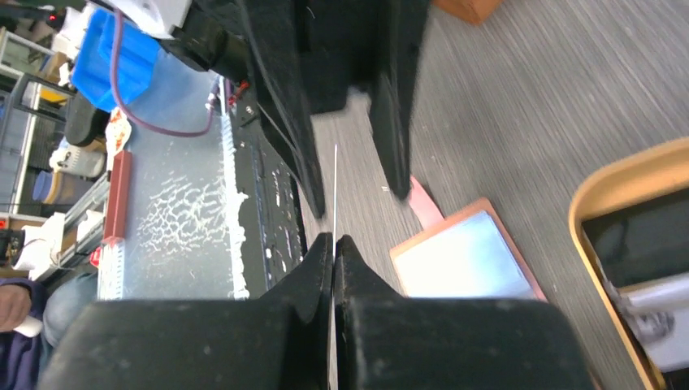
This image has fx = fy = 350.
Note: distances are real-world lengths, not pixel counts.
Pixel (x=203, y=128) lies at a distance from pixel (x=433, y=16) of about 424 mm.
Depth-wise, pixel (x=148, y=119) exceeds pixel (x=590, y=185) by 556 mm.
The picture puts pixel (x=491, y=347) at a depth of 31 mm.
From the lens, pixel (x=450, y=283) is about 295 mm away.
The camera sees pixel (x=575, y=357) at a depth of 31 mm.
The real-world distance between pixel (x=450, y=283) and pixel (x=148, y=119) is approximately 749 mm.
